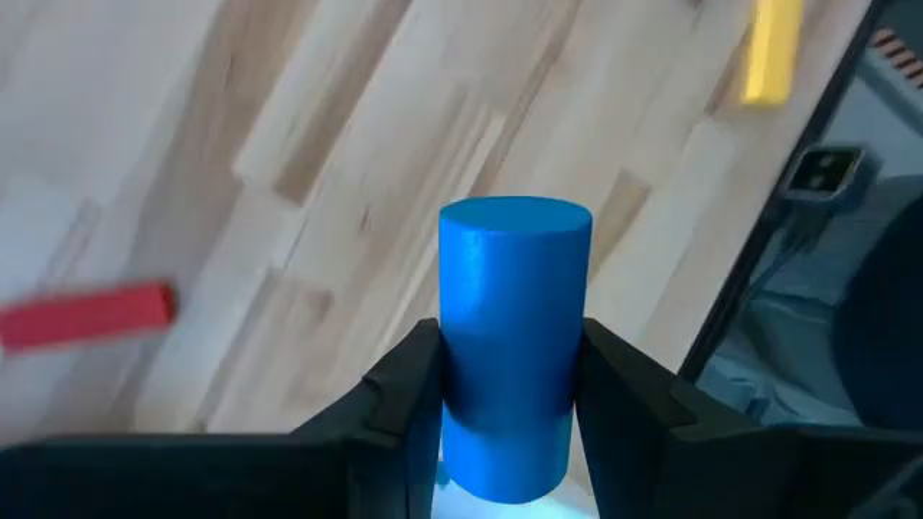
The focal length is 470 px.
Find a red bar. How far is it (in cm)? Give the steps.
Pixel: (88, 313)
Edges: (83, 291), (91, 341)
Apparent span = √((91 - 83)² + (341 - 291)²) = 51 px
Real span ≈ 2.7 cm
Distance from the camera = focal length · real span / apparent span = 470 · 2.7 / 51 = 24.9 cm
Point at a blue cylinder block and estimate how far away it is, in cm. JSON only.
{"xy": [514, 289], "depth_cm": 8.7}
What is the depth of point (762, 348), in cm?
39.7
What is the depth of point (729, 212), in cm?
37.1
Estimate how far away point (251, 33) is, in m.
0.258
